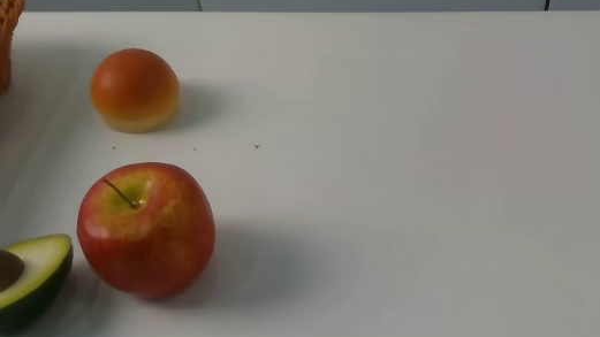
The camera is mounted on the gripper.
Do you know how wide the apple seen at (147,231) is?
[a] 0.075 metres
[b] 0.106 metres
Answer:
a
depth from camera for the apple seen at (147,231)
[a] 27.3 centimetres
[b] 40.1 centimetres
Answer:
b
